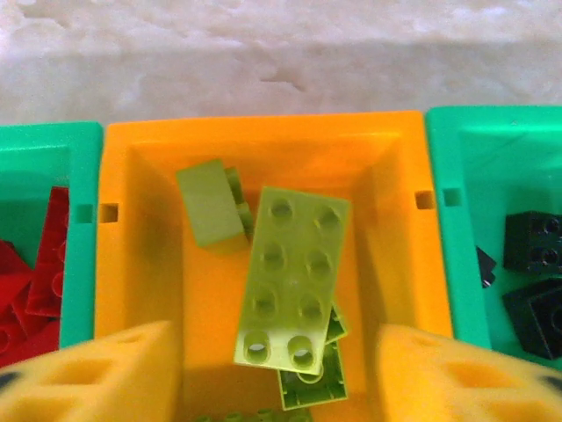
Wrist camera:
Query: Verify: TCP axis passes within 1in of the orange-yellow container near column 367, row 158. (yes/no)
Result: No.
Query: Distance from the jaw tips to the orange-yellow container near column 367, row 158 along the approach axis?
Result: 7.5cm.
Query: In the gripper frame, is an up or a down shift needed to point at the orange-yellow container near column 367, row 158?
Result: Up.
